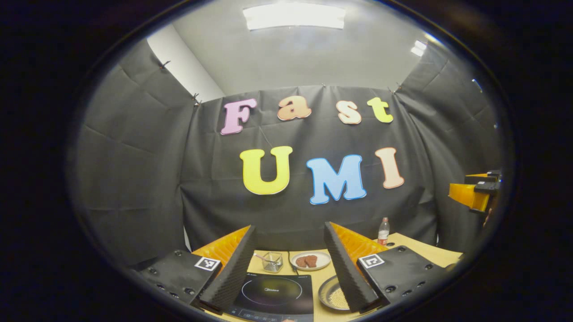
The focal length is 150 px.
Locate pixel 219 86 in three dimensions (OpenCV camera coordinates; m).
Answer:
(-1.495, -1.967, 2.518)

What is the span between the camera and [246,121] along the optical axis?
1.074m

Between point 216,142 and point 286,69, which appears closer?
point 216,142

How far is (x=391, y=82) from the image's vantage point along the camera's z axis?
1.819 meters

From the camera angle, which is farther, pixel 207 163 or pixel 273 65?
pixel 273 65

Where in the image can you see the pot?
(331, 295)

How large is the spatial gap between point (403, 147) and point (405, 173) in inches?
9.82

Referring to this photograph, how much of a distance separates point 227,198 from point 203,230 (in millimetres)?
381

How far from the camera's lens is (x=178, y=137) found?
914 mm

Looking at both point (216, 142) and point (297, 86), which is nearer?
point (216, 142)

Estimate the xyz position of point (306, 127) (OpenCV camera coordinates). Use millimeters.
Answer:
(152, -302, 1007)

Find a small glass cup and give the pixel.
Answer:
(271, 262)

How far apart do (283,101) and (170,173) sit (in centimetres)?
110.8

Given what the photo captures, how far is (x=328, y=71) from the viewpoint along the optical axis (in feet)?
6.990

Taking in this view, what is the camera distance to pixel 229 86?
255.2 centimetres

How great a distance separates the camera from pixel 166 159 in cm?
76.8

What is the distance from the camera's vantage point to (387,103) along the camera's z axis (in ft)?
3.307

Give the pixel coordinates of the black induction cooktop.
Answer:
(274,293)

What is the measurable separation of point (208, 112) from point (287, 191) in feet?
3.553

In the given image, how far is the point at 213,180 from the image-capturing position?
932mm
